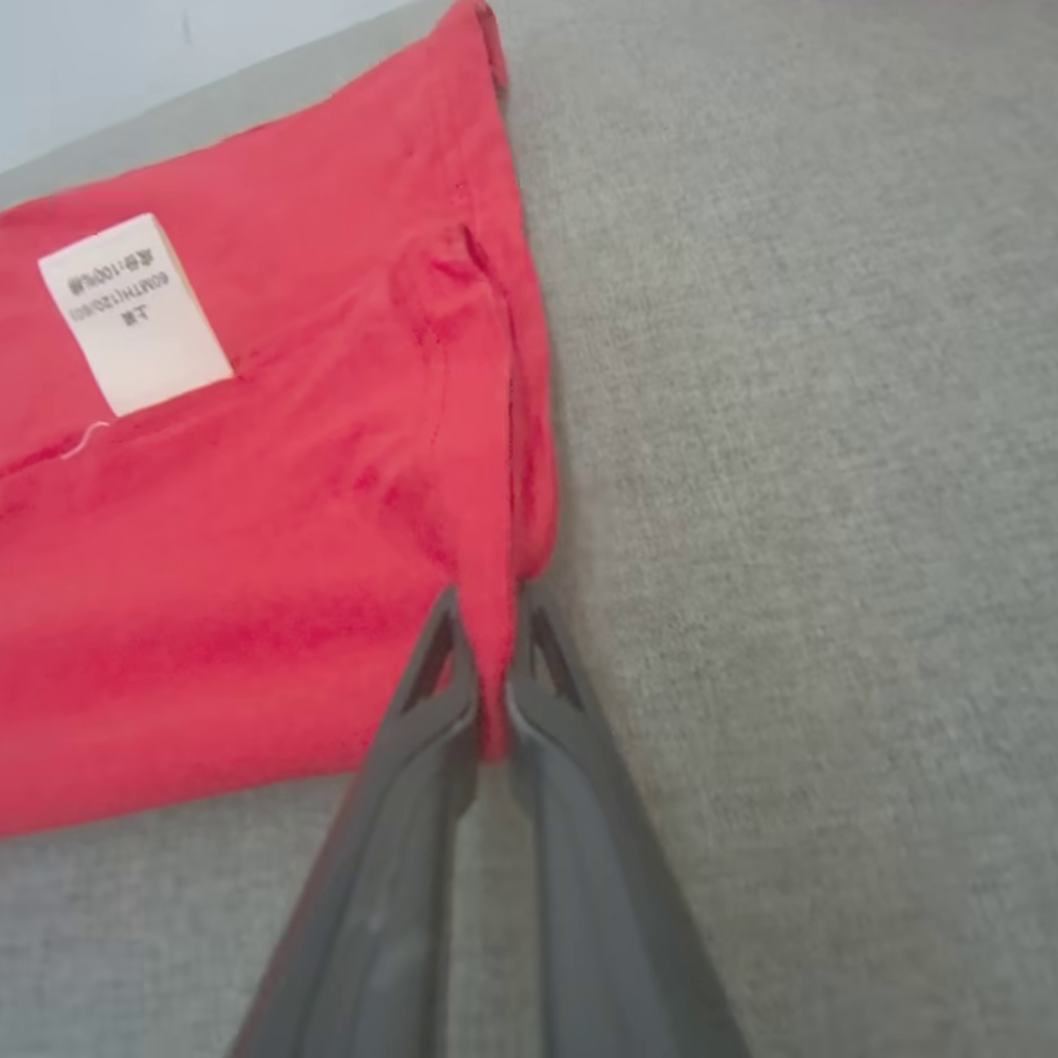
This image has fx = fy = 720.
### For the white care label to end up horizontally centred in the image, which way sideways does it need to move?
Right

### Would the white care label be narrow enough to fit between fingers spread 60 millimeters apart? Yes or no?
Yes

